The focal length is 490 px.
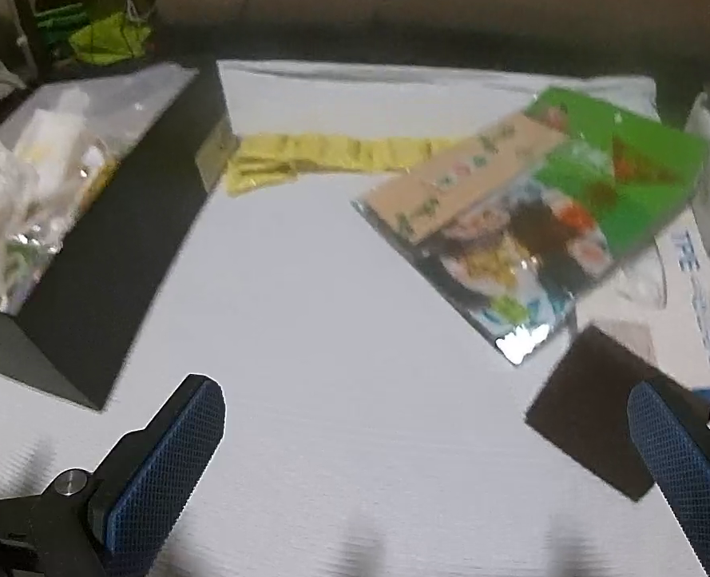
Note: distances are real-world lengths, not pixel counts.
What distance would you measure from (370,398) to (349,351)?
0.04 meters

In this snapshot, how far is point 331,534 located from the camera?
28.2 centimetres

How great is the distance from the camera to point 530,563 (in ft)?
0.83

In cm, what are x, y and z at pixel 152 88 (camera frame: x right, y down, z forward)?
(-20.5, -18.8, 42.7)

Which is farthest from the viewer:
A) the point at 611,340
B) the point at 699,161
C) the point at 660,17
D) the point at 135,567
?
the point at 660,17

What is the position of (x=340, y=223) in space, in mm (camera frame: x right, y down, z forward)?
(-14, -60, 454)

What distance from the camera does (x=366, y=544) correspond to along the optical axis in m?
0.28

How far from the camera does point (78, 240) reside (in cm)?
30.4

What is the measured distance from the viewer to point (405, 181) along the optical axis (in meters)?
0.47

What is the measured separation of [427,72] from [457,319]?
0.38 meters

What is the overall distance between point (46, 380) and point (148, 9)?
128.1 cm

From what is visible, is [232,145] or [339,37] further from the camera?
[339,37]

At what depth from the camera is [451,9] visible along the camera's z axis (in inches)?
36.90

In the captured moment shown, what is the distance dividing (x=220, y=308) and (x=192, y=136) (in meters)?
0.17

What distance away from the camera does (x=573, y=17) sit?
870mm

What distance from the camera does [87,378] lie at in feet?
1.07

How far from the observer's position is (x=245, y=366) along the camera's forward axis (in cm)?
36.8

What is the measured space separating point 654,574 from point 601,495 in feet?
0.22

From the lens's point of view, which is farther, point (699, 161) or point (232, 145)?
point (232, 145)

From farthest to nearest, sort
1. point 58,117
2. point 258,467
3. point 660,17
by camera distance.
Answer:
point 660,17 > point 58,117 > point 258,467

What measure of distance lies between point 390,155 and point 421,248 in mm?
140

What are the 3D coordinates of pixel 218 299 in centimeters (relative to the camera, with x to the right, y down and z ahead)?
(-11.7, 1.1, 41.0)

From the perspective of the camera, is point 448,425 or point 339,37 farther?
point 339,37
